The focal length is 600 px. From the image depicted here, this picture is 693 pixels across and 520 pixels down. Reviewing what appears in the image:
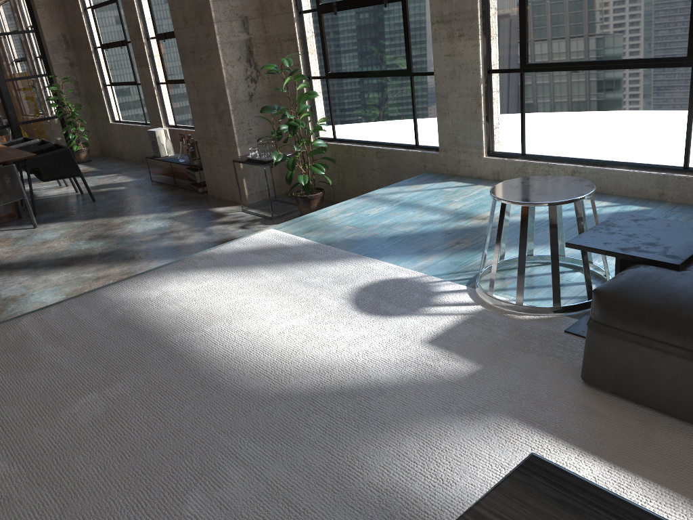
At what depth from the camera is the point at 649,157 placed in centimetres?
382

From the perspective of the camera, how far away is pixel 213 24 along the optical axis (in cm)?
602

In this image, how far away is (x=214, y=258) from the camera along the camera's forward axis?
3753mm

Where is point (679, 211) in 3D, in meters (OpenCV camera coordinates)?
(1.98, -0.29, 3.56)

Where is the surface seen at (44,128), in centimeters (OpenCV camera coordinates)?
(-561, -245, 1115)

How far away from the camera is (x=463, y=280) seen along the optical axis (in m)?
3.01

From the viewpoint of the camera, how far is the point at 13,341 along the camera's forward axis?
2977mm

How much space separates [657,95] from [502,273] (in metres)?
1.67

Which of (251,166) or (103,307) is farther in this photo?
(251,166)

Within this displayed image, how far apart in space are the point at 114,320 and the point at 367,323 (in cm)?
134

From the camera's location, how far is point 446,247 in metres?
3.47

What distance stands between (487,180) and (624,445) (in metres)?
3.18

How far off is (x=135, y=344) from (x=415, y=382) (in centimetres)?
135

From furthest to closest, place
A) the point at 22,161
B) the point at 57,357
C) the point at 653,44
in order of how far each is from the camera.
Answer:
1. the point at 22,161
2. the point at 653,44
3. the point at 57,357

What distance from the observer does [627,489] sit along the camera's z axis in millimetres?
1615

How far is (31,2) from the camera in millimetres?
10547

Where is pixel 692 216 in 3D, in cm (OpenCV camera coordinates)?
(199, -25, 346)

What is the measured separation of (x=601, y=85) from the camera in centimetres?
390

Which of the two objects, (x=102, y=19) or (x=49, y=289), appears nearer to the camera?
(x=49, y=289)

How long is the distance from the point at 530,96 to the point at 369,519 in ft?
11.5

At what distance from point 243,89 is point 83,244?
2286 mm

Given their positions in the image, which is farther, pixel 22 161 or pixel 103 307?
pixel 22 161

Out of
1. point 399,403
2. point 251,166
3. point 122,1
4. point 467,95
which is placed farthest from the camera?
point 122,1
